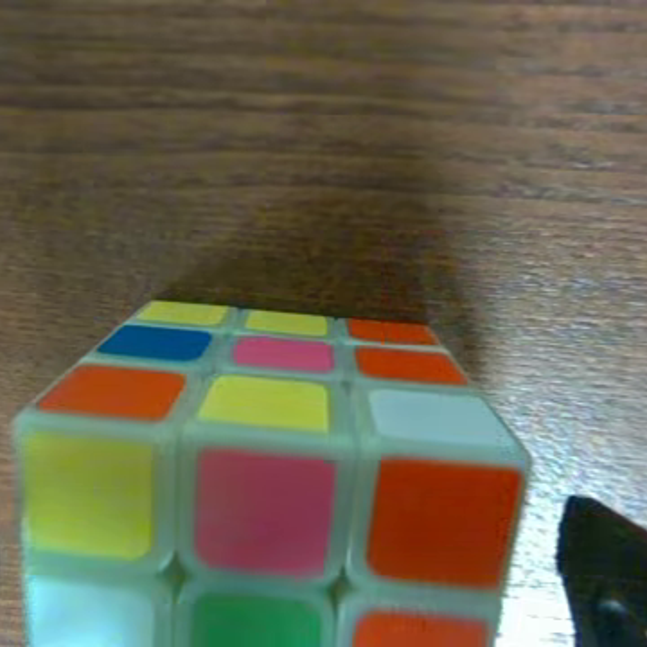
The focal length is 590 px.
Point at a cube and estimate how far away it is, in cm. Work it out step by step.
Pixel: (243, 613)
Endpoints: (175, 612), (331, 612)
Apparent size = 331 − 175 = 156 px
Physical size ≈ 1.8 cm
Distance from the camera = focal length × physical size / apparent size = 590 × 1.8 / 156 = 6.8 cm
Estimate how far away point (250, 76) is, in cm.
10.7
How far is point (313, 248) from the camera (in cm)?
11.4
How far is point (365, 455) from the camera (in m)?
0.062
